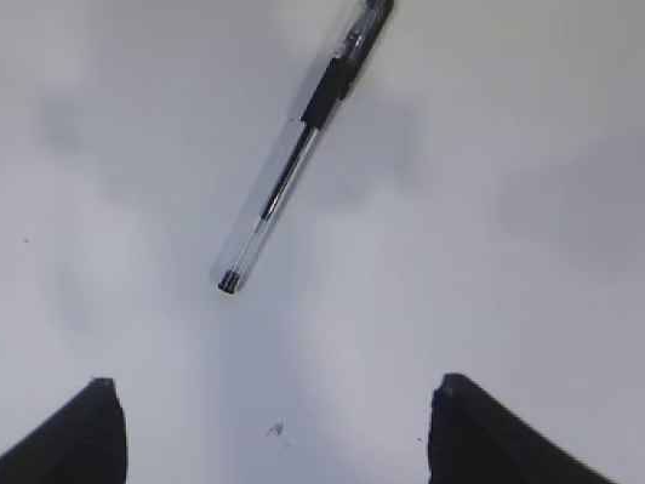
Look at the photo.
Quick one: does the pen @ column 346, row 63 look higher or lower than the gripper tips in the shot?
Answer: higher
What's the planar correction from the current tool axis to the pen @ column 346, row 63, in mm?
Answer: right 34, up 47
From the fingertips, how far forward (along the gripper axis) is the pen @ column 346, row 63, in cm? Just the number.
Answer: 16.7
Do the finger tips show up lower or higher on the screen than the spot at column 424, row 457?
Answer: higher
